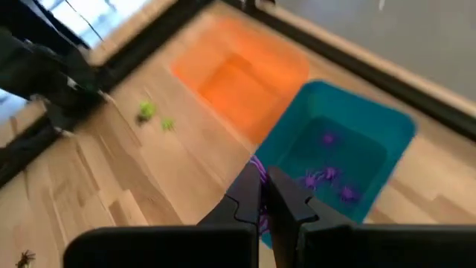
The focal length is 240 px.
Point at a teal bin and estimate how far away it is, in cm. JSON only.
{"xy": [338, 133], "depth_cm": 31.6}
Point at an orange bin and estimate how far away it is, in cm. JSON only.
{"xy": [245, 71], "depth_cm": 41.1}
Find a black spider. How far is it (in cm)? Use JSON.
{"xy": [27, 255], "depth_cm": 38.8}
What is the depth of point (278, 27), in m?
0.42
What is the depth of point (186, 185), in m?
0.35
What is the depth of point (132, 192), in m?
0.38
